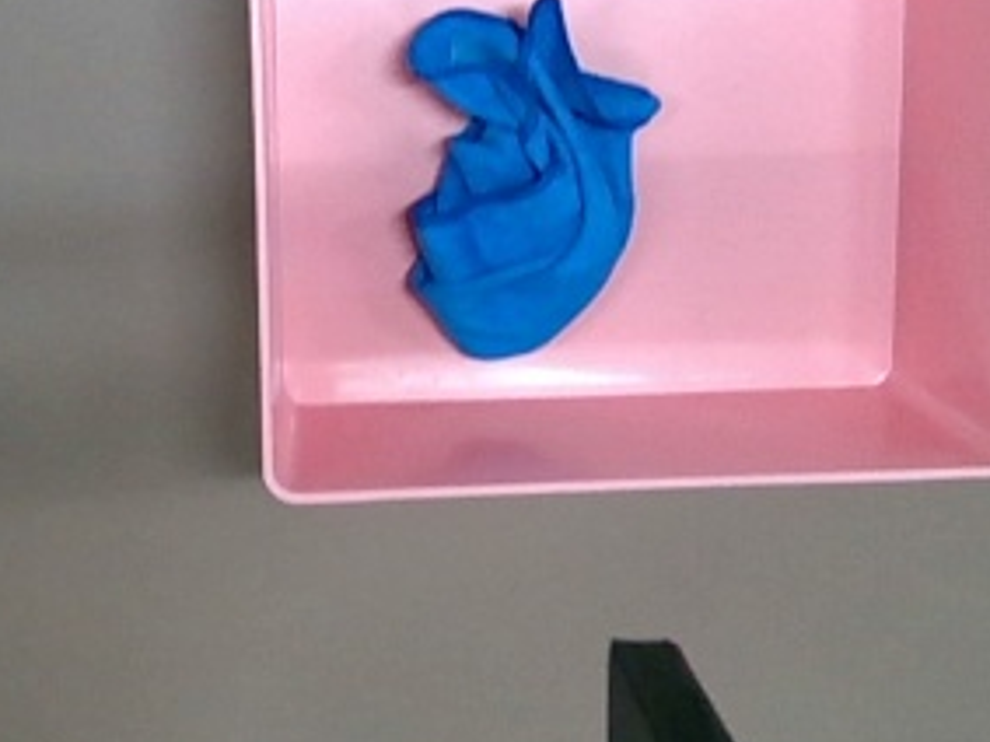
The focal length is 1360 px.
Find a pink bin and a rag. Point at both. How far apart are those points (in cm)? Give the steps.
Pink bin: pixel (974, 211), depth: about 58.5 cm
Rag: pixel (519, 211), depth: about 60.6 cm
Difference in the image plane: about 19.5 cm
Depth difference = 60.6 - 58.5 = 2.1 cm
Distance = sqrt(difference in the image plane^2 + depth difference^2) = sqrt(19.5^2 + 2.1^2) = 19.6 cm
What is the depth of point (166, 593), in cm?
66.5
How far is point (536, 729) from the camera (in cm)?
68.1
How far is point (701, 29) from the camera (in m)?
0.634
